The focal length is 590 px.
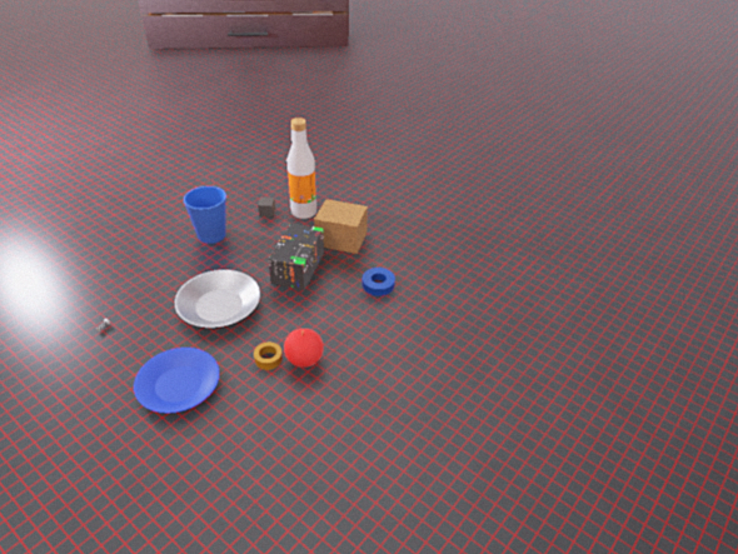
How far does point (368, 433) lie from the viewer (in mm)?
953

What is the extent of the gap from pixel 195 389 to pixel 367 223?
22.57 inches

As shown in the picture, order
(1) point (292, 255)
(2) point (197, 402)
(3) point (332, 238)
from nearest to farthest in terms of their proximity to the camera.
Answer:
(2) point (197, 402) → (1) point (292, 255) → (3) point (332, 238)

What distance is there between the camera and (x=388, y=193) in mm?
1484

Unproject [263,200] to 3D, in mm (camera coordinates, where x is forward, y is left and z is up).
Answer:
(1389, 248, 179)

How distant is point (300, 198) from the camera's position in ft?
4.461

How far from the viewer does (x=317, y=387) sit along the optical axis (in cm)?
102.2

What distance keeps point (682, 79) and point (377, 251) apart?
1.450 m

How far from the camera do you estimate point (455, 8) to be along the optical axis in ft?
8.546

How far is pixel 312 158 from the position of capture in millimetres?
1318

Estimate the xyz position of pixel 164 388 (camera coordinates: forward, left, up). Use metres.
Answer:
(1.008, 0.348, -0.189)

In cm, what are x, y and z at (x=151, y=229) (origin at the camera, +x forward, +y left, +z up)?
(135.2, 49.5, 10.8)

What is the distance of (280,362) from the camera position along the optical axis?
105.8cm

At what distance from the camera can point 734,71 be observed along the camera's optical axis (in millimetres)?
2121

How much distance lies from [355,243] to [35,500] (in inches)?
29.06

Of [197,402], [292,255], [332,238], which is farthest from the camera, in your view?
[332,238]

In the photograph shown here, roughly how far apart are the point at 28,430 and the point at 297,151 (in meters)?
0.736

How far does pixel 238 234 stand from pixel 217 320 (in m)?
0.279

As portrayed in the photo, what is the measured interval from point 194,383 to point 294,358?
0.581ft

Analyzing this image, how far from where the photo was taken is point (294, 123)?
1.260m

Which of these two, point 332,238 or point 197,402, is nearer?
point 197,402

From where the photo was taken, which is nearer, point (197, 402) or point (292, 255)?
point (197, 402)
